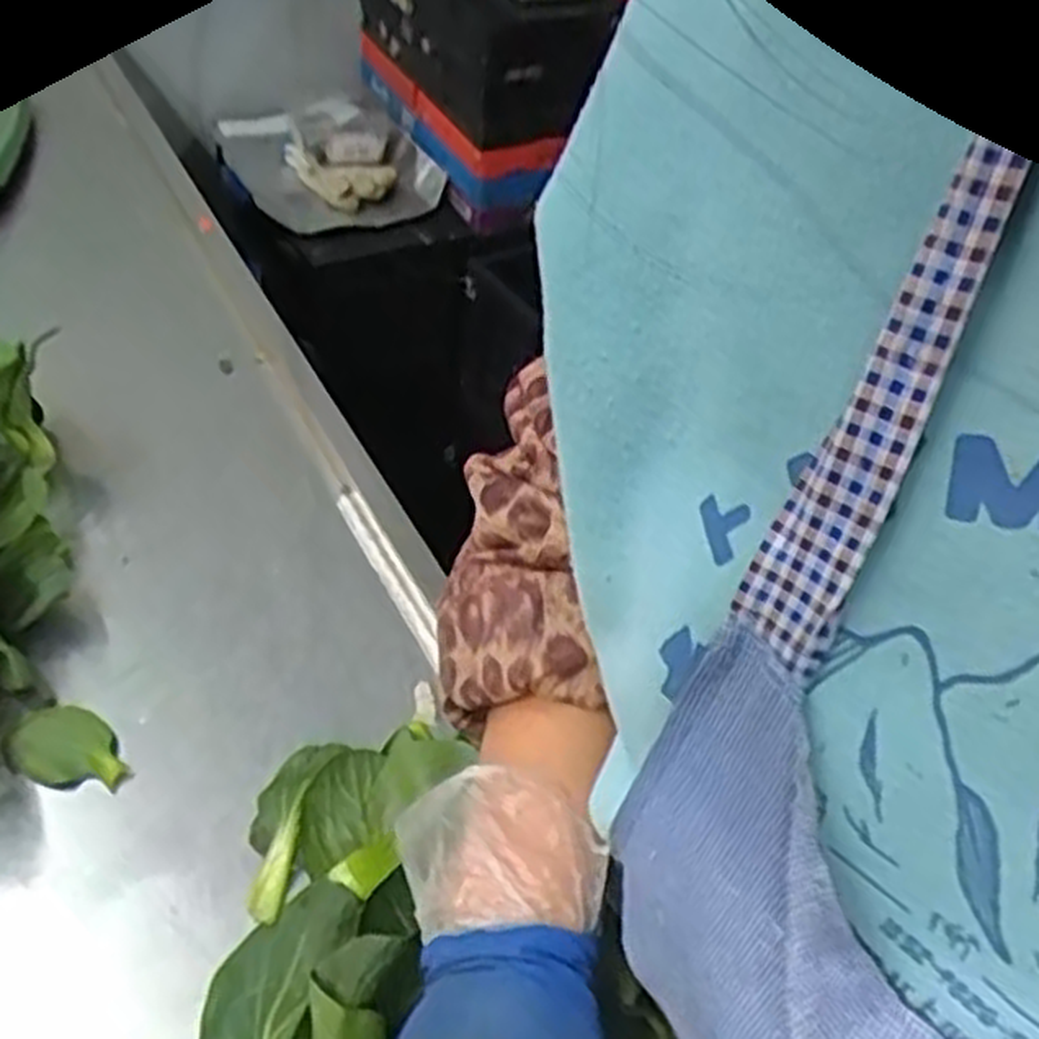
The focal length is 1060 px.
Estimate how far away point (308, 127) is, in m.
1.264
